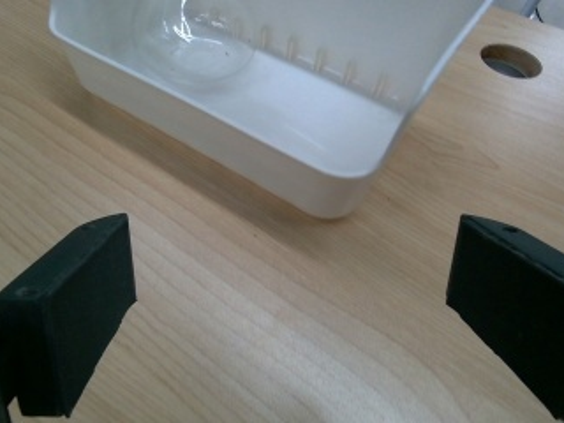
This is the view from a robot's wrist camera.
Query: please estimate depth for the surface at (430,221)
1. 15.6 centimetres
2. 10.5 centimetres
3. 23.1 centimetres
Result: 3
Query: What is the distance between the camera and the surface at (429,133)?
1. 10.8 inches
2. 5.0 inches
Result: 1
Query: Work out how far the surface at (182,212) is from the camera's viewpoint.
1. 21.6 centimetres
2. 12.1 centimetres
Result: 1
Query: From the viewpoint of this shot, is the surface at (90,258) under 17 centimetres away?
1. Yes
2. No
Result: 1
